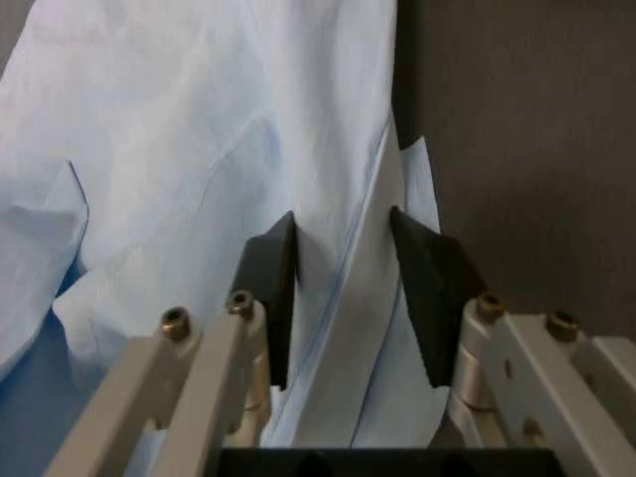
Give me the depth of the surface at (322, 33). Answer in centimetres. Answer: 14.5 centimetres
Depth reading at the shirt at (199, 129) (centimetres)? Answer: 18.6 centimetres
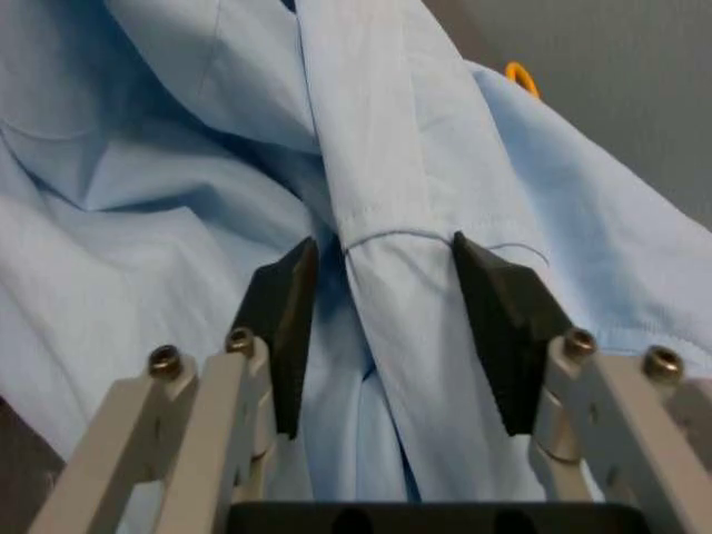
Give me the depth of the surface at (626, 135). Answer in centimetres. Answer: 44.2 centimetres
